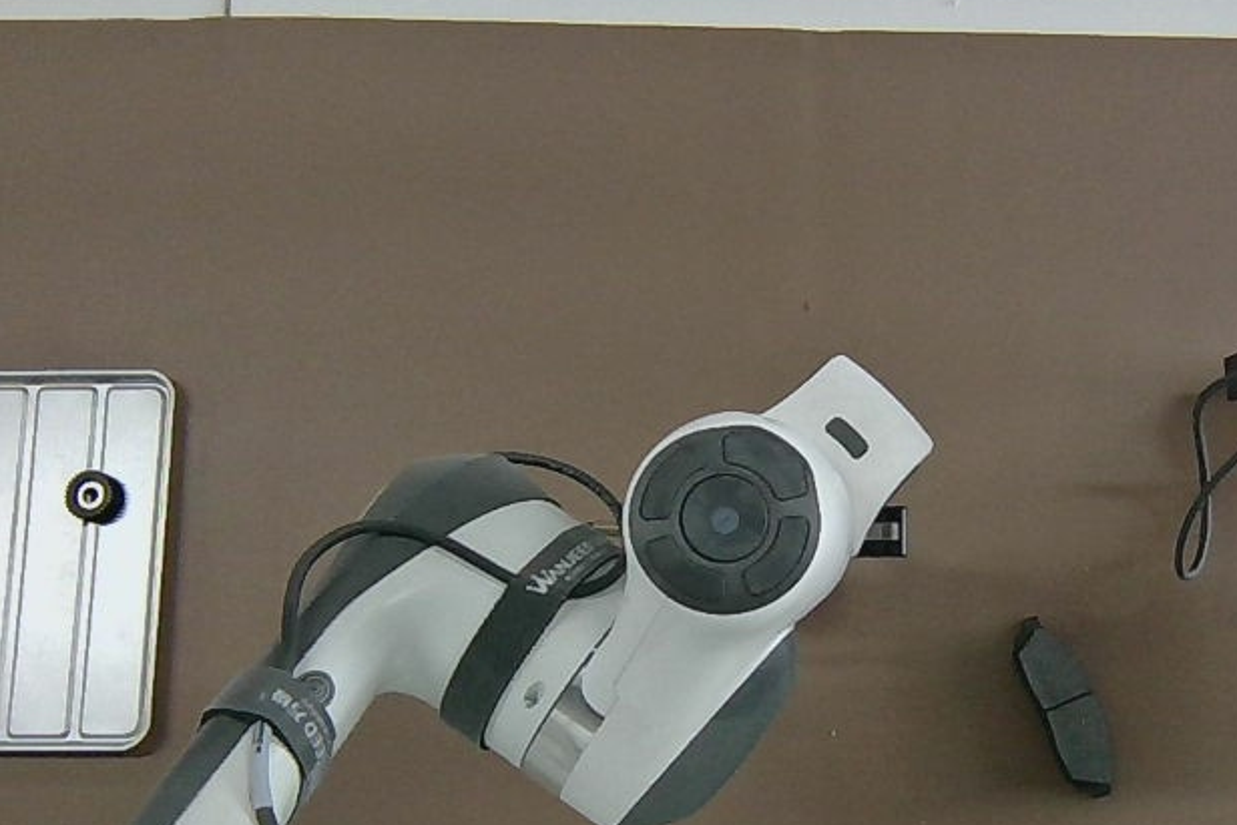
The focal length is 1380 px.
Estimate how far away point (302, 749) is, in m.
0.48
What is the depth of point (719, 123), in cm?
92.5
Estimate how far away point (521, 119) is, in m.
0.92
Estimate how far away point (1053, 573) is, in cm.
88.5
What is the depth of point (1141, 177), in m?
0.92
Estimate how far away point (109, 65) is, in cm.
92.7
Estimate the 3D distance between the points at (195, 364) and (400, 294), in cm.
13.9
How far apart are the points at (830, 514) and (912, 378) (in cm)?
39.6
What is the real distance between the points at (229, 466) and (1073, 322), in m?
0.55
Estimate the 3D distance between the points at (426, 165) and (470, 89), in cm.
6.2
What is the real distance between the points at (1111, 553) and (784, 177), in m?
0.33
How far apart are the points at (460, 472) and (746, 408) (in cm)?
35.9
